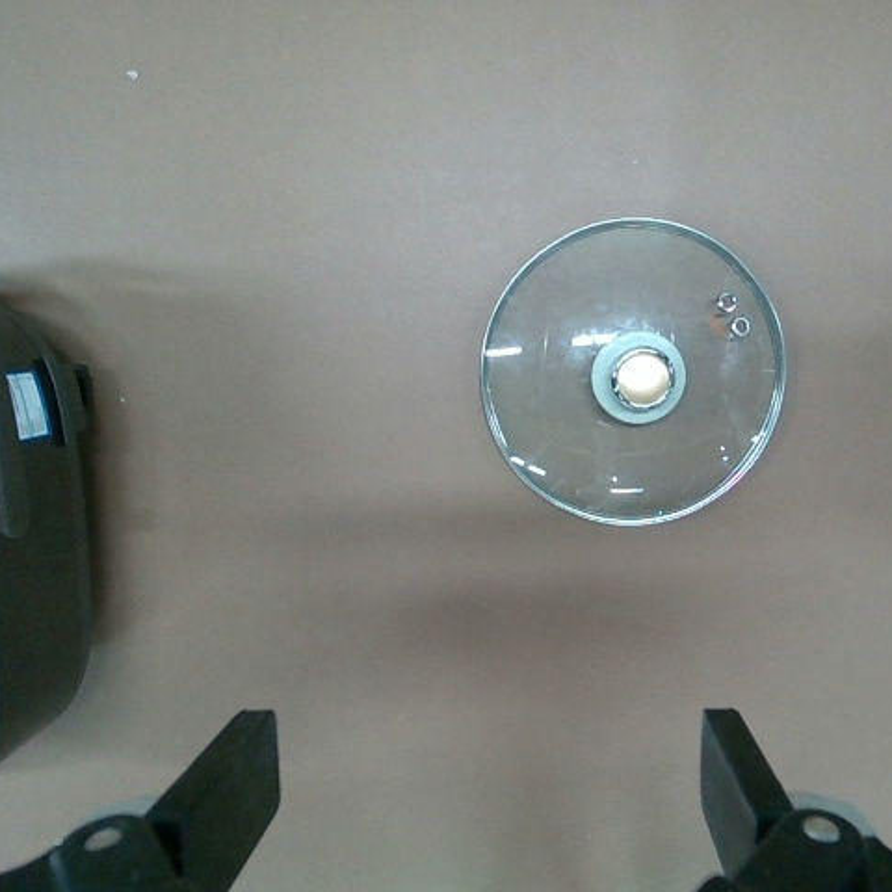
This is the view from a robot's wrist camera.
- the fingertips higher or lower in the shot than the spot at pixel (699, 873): higher
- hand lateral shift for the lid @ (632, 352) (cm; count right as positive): 7.8
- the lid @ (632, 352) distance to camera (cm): 51.6
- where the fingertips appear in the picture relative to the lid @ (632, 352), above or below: below
